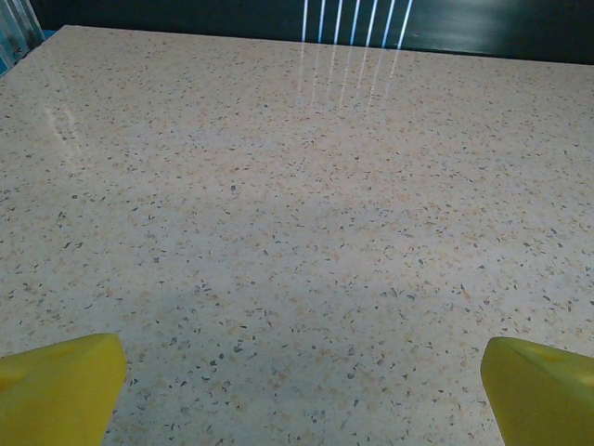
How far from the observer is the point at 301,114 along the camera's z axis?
30.6 centimetres

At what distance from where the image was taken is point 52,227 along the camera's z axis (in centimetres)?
21.0

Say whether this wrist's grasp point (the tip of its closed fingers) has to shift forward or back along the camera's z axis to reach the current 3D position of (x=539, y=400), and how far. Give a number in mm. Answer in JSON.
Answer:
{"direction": "back", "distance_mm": 21}

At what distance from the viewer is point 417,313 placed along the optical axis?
187mm

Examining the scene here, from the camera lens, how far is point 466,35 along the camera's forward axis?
15.89 inches

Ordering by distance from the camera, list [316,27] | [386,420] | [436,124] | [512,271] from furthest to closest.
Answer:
[316,27] > [436,124] > [512,271] > [386,420]

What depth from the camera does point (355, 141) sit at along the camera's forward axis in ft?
0.935

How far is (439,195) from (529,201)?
0.213 feet

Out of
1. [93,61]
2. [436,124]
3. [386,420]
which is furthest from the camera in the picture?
[93,61]

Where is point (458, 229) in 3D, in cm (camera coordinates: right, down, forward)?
(10.2, 0.4, 22.8)

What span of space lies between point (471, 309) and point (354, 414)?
0.280ft

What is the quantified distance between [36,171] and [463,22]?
432 millimetres

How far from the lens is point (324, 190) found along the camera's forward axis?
0.802ft

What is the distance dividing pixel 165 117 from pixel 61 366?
9.98 inches

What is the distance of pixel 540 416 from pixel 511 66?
43.6cm

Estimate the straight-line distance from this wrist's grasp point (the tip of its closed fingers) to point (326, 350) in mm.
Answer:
83

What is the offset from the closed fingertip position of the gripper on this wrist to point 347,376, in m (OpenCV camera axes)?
(0.022, 0.036, 0.070)

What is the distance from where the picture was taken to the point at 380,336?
6.98 inches

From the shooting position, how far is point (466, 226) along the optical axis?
0.757 ft

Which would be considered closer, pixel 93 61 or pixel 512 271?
pixel 512 271

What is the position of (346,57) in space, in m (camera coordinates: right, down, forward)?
(0.053, -0.177, 0.386)

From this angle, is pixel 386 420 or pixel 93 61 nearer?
pixel 386 420

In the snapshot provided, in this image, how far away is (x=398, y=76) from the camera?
1.195ft

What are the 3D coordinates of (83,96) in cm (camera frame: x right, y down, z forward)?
(-18.2, -10.8, 30.6)

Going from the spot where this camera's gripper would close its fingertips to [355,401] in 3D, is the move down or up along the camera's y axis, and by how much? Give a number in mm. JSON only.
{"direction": "down", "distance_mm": 44}

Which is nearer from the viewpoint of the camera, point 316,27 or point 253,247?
point 253,247

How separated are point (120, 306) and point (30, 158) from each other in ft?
0.483
